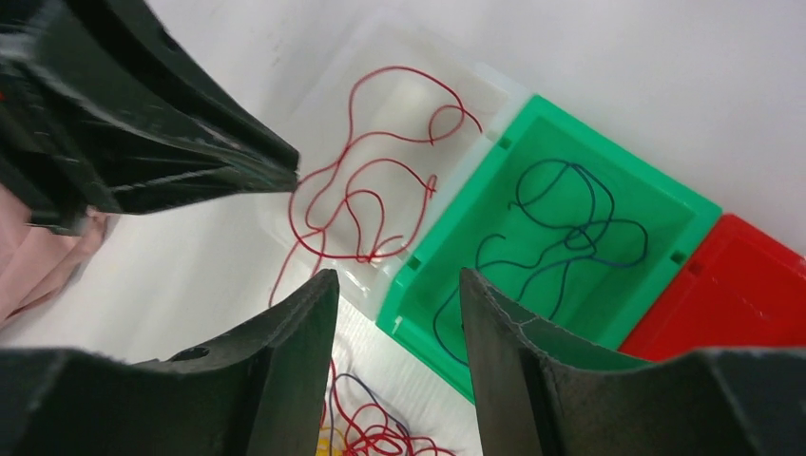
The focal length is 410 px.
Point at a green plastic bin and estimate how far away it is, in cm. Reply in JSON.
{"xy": [611, 294], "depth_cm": 25.3}
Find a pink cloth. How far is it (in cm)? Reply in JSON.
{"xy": [43, 256], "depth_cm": 35.8}
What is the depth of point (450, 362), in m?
0.271
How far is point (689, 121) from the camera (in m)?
0.296
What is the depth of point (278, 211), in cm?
35.4
